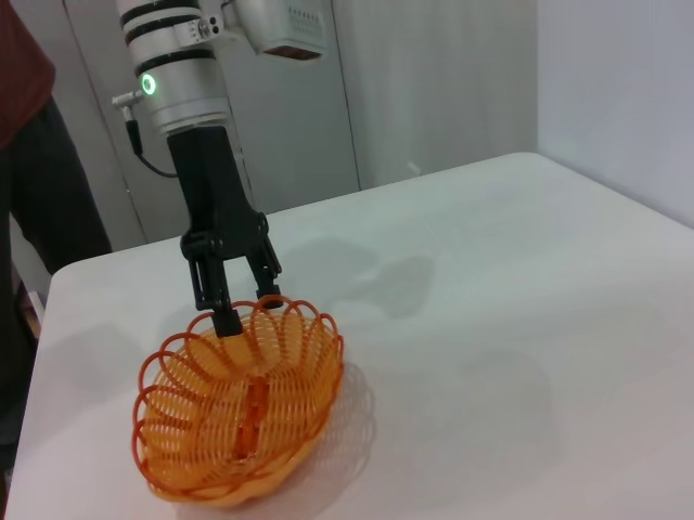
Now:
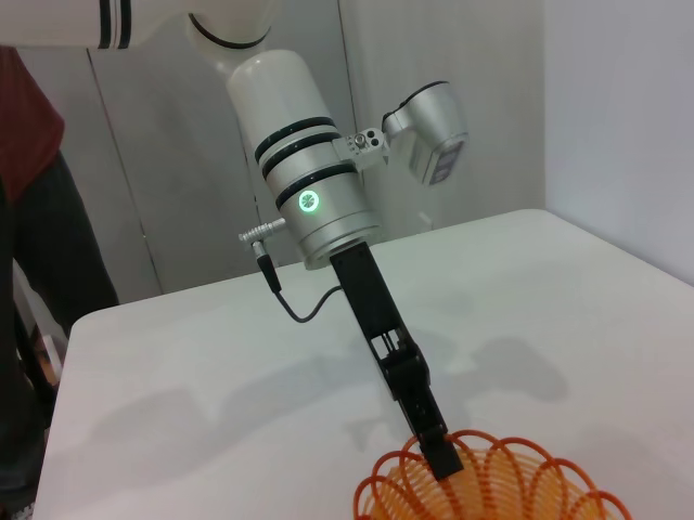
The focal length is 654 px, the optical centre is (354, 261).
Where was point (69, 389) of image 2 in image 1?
[49, 335]
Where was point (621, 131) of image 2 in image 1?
[617, 67]
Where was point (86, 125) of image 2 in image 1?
[64, 73]
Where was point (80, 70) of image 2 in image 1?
[57, 16]
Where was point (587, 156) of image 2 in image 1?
[581, 95]
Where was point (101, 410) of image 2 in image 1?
[82, 356]
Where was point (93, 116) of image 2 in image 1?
[72, 64]
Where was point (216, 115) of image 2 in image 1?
hidden
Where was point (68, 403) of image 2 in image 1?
[49, 350]
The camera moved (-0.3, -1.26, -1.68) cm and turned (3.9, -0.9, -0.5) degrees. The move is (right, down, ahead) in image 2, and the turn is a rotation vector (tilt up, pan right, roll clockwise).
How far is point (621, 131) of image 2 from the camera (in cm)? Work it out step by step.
Match in image 1: (617, 67)
Lens distortion: small
Corrected for the turn = (617, 67) rotated by (-3.9, 0.9, 0.5) degrees = (626, 116)
Shift in y = 116 − 131 = -15 px
Pixels from centre = 116 − 261 = -145 px
Depth = (focal length × move down − pixels from centre × move ahead) ÷ shift = (654 × (-1.26) − (-145) × (-1.68)) ÷ (-15) = (-824.04 − 243.6) ÷ (-15) = -1067.64 ÷ (-15) = 71.2 cm
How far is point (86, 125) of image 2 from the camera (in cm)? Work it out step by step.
Match in image 1: (64, 73)
Lens distortion: small
Corrected for the turn = (64, 73) rotated by (-3.9, 0.9, 0.5) degrees = (82, 119)
Shift in y = 119 − 125 = -6 px, too small to triangulate
Estimated depth ≈ 202.7 cm
